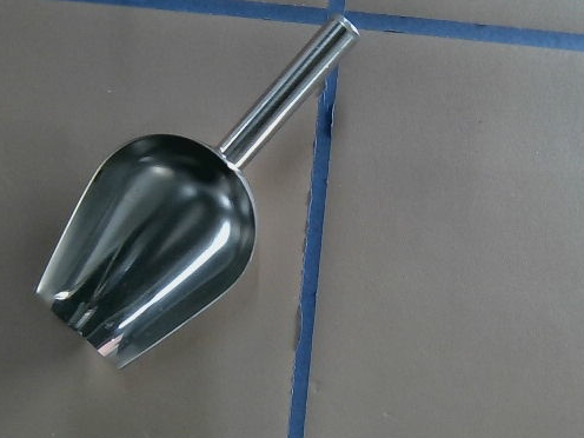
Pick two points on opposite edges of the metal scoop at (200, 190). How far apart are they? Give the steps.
Physical size: about 23.3 cm
Endpoints: (67, 323), (357, 34)
Size in pixels = sqrt((357 - 67)^2 + (323 - 34)^2) = 409 px
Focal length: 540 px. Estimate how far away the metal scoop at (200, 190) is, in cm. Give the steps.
Distance = focal length * physical size / size in pixels = 540 * 23.3 / 409 = 30.8 cm
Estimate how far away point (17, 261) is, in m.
0.338
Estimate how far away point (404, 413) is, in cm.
34.9
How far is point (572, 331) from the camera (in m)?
0.347
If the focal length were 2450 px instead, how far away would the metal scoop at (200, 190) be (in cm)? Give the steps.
Distance = focal length * physical size / size in pixels = 2450 * 23.3 / 409 = 139.6 cm
